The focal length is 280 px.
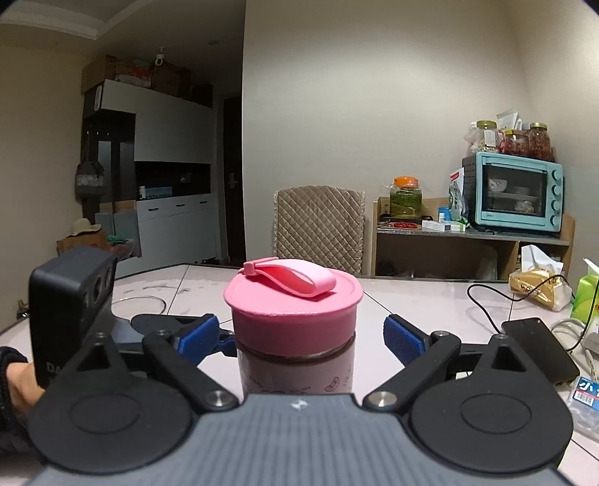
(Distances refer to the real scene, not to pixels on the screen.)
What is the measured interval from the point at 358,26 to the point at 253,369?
5.320 ft

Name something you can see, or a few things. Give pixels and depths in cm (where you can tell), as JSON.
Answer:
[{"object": "black cable", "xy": [513, 300]}, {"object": "teal toaster oven", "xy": [518, 194], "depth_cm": 85.1}, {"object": "dark phone", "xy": [539, 348]}]

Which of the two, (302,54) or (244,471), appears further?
(302,54)

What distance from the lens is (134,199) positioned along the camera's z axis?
208.1 cm

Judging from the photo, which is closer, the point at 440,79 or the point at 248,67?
the point at 440,79

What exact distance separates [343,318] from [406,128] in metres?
1.283

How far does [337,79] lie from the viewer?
3.973 feet

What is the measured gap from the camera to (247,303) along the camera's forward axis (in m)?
0.151

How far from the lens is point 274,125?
1.368 metres

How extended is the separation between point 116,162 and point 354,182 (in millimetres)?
2104

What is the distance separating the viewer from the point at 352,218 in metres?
1.208

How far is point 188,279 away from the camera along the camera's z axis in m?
0.616

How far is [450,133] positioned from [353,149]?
1.603ft

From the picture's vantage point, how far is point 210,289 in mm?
552

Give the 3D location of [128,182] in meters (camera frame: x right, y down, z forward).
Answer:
(-1.495, -0.606, 2.053)

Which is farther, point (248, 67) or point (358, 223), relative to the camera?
point (248, 67)

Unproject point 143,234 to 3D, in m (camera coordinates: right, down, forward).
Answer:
(-1.371, -0.155, 2.170)

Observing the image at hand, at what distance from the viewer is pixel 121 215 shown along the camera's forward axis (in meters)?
2.122
